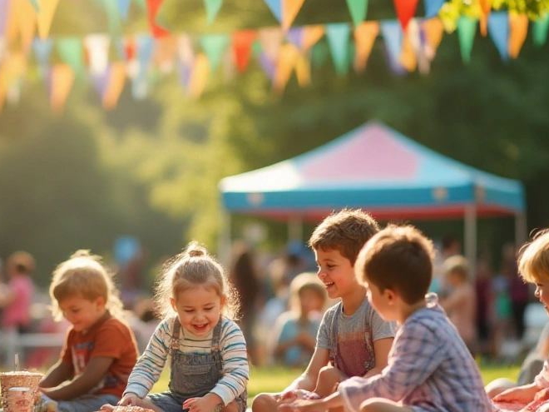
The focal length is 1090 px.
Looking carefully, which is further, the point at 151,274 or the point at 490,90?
the point at 151,274

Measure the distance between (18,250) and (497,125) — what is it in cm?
2640

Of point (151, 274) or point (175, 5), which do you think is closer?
point (175, 5)

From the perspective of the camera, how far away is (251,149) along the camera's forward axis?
2676 cm

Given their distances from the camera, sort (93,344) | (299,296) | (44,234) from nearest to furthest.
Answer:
1. (93,344)
2. (299,296)
3. (44,234)

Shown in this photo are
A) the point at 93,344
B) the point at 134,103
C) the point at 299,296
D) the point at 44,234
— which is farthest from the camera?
the point at 134,103

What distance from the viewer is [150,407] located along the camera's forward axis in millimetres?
5173

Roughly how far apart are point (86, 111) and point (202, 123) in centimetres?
2102

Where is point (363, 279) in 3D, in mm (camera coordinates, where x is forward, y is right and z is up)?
(4101, 332, -274)

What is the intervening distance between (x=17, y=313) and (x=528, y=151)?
12591 mm

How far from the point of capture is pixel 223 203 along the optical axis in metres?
14.4

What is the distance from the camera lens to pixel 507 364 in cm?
1475

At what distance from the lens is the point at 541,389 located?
481 cm

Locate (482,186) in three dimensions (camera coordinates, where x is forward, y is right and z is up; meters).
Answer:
(14.25, 2.65, 0.24)

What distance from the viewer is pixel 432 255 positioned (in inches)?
164

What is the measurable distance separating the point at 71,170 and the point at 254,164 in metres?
20.9

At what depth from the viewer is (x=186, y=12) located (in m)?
26.7

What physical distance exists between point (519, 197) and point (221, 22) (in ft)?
40.0

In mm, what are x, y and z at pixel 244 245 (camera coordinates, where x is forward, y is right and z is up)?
(14667, -399, -538)

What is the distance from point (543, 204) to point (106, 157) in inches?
1090

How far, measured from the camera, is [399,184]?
14.2 meters

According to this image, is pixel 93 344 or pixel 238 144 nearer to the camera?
pixel 93 344

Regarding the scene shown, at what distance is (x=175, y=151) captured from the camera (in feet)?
161
